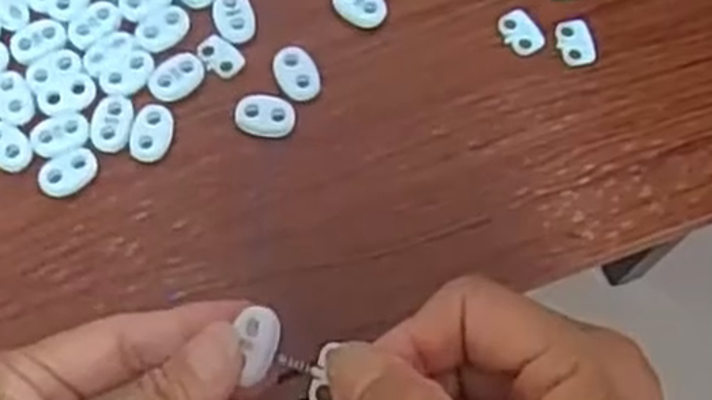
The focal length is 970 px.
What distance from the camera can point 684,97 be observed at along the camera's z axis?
38.6 cm

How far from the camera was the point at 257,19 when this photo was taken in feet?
1.275

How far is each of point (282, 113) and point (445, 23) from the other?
0.077 m

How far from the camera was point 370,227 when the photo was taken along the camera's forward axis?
0.371 metres

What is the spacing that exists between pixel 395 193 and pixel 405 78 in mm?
47

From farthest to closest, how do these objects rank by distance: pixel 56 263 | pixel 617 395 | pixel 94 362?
pixel 56 263 > pixel 94 362 > pixel 617 395

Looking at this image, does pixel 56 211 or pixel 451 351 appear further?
pixel 56 211

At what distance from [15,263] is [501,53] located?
204 millimetres

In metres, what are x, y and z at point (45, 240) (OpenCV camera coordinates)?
(-0.117, 0.015, 0.356)

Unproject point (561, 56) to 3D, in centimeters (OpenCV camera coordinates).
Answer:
(7.9, -5.5, 38.8)

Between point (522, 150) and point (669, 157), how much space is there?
0.055m

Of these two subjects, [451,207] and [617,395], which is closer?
[617,395]

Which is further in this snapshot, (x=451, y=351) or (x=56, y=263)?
(x=56, y=263)

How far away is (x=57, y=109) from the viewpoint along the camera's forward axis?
0.368 metres

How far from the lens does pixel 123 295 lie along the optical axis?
35.2cm

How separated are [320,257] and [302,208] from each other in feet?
0.066

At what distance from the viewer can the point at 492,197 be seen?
0.373 m

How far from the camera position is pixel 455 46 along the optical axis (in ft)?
1.283

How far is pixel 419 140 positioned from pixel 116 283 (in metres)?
0.128

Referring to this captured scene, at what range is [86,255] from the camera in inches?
13.97

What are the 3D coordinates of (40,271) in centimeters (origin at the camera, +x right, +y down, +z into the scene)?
(-11.8, 2.6, 35.2)

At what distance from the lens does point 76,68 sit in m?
0.375

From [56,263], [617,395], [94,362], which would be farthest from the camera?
[56,263]
